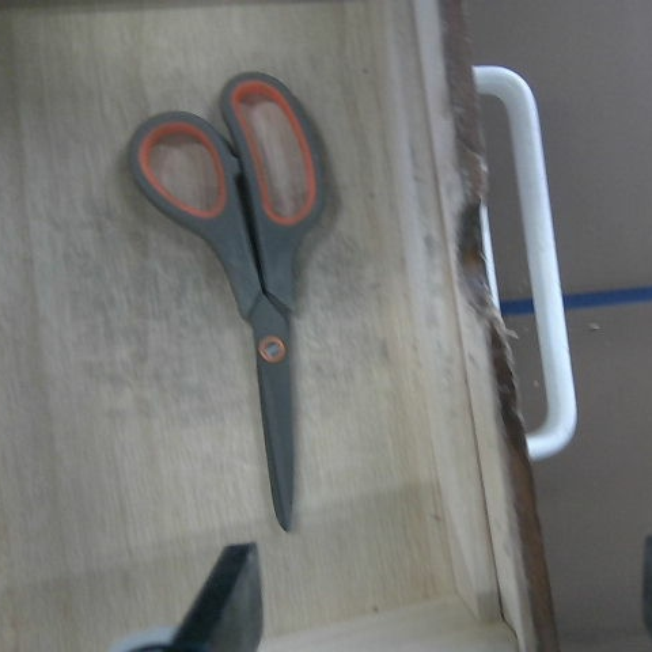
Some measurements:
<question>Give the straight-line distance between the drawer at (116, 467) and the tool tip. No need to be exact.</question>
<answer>17 cm</answer>
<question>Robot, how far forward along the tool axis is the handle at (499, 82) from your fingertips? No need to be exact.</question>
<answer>12 cm</answer>
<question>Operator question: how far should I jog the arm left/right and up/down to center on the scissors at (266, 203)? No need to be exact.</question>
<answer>Left: 7 cm and up: 10 cm</answer>
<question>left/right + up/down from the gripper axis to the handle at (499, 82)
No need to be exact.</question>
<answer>Right: 3 cm and up: 15 cm</answer>
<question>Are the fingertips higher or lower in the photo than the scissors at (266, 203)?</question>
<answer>Lower</answer>
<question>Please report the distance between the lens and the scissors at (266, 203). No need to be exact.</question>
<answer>27 cm</answer>
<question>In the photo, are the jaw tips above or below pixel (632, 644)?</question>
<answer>Above</answer>
